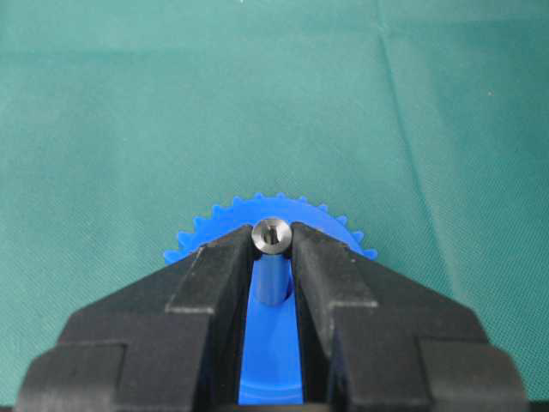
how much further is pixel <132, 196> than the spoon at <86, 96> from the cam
I don't see any spoon in this image.

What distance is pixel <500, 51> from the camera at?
Around 31.4 cm.

